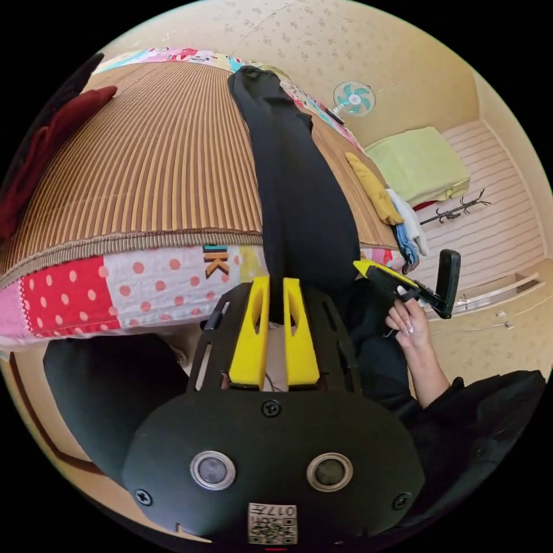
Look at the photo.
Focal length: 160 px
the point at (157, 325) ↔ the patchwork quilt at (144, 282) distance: 6.9 centimetres
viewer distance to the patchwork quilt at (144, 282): 15.5 centimetres
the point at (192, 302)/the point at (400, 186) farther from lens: the point at (400, 186)
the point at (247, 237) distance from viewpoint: 22.9 centimetres
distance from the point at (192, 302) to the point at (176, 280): 3.9 centimetres
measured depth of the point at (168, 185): 16.5 centimetres
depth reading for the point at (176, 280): 18.1 centimetres
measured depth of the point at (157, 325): 18.7 centimetres
